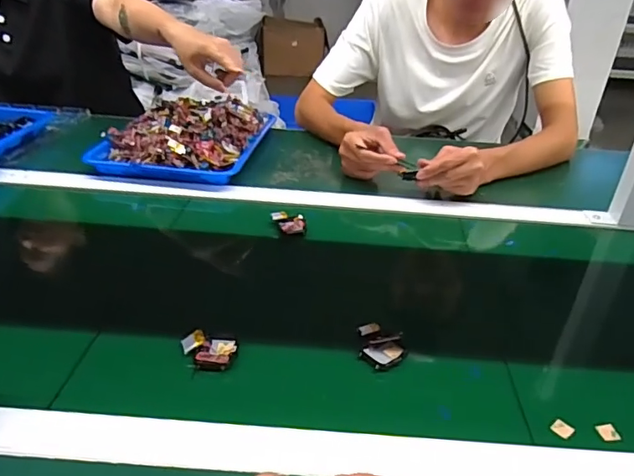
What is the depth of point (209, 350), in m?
0.477
